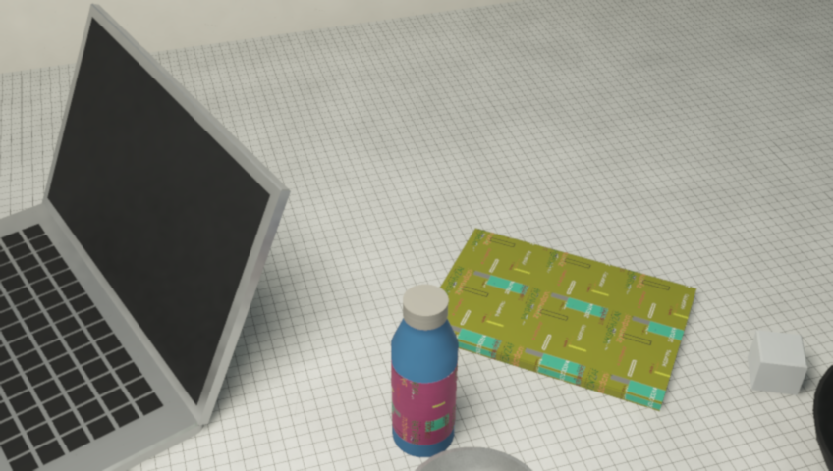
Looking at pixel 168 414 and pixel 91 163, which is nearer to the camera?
pixel 168 414

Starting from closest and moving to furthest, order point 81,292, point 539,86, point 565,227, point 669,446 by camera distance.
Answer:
point 669,446 < point 81,292 < point 565,227 < point 539,86

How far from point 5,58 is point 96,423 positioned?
0.564 metres

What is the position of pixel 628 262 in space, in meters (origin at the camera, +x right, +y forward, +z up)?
(0.190, 0.880, -0.024)

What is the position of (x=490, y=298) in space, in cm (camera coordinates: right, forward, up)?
(6.3, 83.0, -5.3)

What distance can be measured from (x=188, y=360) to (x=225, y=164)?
15.3 centimetres

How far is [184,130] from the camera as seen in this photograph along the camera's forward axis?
735 millimetres

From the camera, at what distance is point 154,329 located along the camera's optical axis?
30.27 inches

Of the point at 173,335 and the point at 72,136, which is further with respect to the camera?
the point at 72,136

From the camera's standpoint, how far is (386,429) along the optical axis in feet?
2.413

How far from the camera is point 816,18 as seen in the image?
4.045 feet

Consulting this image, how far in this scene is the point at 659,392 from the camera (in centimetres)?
75.3

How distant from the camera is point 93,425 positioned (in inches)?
28.36

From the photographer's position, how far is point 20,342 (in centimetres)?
78.3

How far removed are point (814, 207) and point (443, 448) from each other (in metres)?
0.464

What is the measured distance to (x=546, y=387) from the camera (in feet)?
2.520

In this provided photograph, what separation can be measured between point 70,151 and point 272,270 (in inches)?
8.27

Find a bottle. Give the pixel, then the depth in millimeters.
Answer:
(423,374), 657 millimeters
